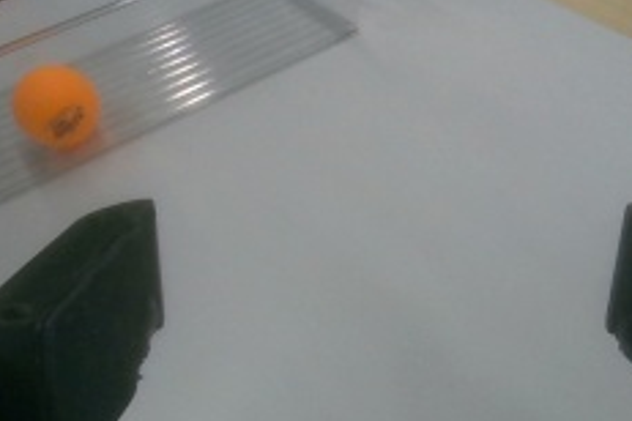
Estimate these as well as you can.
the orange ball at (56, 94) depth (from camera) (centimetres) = 27
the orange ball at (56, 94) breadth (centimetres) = 4
